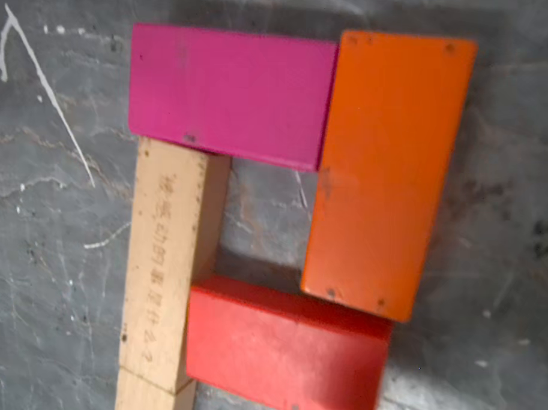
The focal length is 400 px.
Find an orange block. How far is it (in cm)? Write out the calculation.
Location: (404, 76)
Edges: (322, 154), (443, 183)
Apparent size = √((443 - 322)² + (183 - 154)²) = 124 px
Actual size ≈ 2.9 cm
Distance from the camera = focal length · actual size / apparent size = 400 · 2.9 / 124 = 9.4 cm
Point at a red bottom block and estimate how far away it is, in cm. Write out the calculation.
Location: (288, 350)
Edges: (188, 323), (380, 383)
Apparent size = √((380 - 188)² + (383 - 323)²) = 201 px
Actual size ≈ 5.9 cm
Distance from the camera = focal length · actual size / apparent size = 400 · 5.9 / 201 = 11.7 cm
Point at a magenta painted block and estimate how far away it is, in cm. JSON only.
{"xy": [231, 93], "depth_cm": 10.4}
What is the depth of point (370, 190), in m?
0.096
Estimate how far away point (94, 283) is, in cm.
15.8
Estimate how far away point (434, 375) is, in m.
0.114
